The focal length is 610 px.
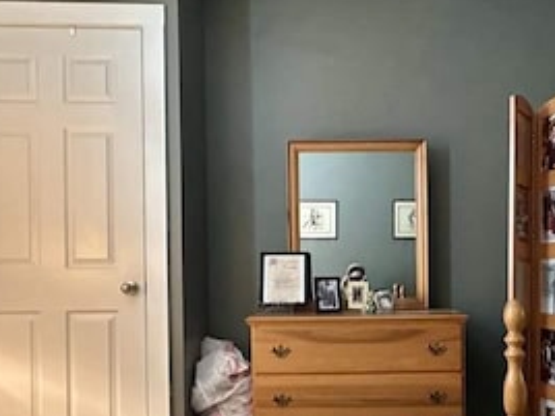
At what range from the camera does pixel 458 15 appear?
11.0 feet

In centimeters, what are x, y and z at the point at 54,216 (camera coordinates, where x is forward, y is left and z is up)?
(291, 96, -6)

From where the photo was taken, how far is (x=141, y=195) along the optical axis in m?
2.89

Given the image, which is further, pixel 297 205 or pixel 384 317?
pixel 297 205

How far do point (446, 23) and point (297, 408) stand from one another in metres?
2.18

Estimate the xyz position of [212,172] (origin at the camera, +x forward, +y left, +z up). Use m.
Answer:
(3.41, 0.32, 0.17)

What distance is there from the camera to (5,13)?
2.99 metres

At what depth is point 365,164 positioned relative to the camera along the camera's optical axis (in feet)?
10.8

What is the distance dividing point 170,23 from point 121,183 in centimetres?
75

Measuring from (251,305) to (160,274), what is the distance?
0.65 m

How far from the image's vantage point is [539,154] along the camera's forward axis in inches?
117

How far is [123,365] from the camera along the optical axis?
2.81 m

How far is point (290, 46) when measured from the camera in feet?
11.2

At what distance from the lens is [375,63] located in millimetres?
3375

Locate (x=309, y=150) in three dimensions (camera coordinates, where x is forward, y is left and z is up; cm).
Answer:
(333, -19, 29)

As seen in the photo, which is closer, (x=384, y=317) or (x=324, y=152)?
(x=384, y=317)

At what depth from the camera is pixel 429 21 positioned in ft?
11.1

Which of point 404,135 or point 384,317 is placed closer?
point 384,317

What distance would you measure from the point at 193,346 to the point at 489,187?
178cm

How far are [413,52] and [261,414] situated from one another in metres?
2.05

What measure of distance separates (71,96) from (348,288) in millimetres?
1565
